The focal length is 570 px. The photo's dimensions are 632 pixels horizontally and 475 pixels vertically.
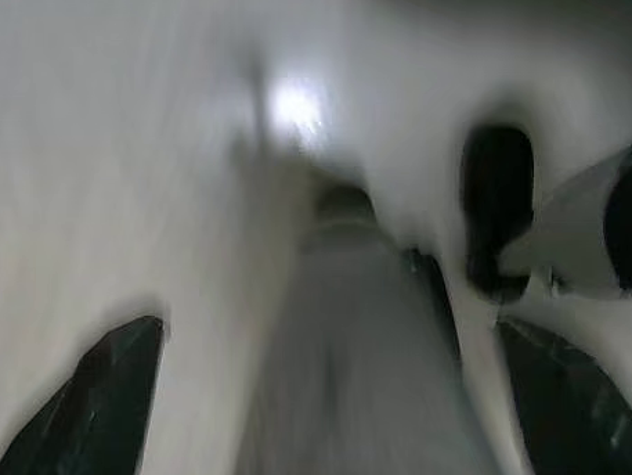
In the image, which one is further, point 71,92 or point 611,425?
point 71,92

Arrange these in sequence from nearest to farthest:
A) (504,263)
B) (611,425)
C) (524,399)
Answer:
(611,425) → (524,399) → (504,263)

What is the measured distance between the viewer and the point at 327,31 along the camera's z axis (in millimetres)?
568

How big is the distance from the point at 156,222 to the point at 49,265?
0.125 metres

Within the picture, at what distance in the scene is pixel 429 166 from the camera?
59.7cm

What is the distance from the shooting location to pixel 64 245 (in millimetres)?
583

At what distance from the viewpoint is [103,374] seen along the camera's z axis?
8.4 centimetres

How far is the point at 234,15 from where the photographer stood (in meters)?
0.560

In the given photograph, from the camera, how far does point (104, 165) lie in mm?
572

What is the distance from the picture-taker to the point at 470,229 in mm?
610

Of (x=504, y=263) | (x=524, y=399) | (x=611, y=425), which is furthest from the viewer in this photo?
(x=504, y=263)

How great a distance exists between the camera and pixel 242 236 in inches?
23.43

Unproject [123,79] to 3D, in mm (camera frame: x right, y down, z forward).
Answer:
(-195, -160, 561)

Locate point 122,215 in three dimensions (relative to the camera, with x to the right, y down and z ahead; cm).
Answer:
(-20.3, -2.3, 58.2)

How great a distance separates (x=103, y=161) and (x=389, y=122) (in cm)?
29.9

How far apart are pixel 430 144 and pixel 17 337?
49.2cm

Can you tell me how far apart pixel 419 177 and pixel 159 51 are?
0.297m

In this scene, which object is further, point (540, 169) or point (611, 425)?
point (540, 169)

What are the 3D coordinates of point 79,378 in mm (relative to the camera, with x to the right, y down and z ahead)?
(-35, 21, 82)

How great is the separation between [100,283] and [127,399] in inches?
21.36

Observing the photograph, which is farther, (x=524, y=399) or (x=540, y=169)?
(x=540, y=169)

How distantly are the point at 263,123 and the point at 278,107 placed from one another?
0.023 m

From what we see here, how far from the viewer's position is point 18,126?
56.0 centimetres
